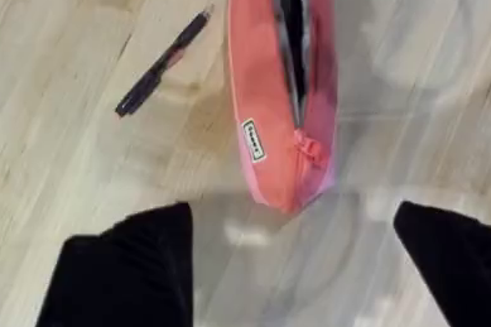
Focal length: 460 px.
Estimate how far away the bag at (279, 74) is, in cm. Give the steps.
Actual size ~ 8.6 cm
Endpoints: (230, 67), (336, 83)
Apparent size = sqrt((336 - 230)**2 + (83 - 67)**2) = 107 px
Depth = focal length * actual size / apparent size = 460 * 8.6 / 107 = 37.0 cm
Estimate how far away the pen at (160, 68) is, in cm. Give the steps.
Actual size ~ 13.7 cm
Endpoints: (119, 115), (211, 13)
Apparent size = sqrt((211 - 119)**2 + (115 - 13)**2) = 137 px
Depth = focal length * actual size / apparent size = 460 * 13.7 / 137 = 46.0 cm
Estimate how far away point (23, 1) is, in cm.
48.7
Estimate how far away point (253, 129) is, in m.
0.377
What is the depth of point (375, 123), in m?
0.425
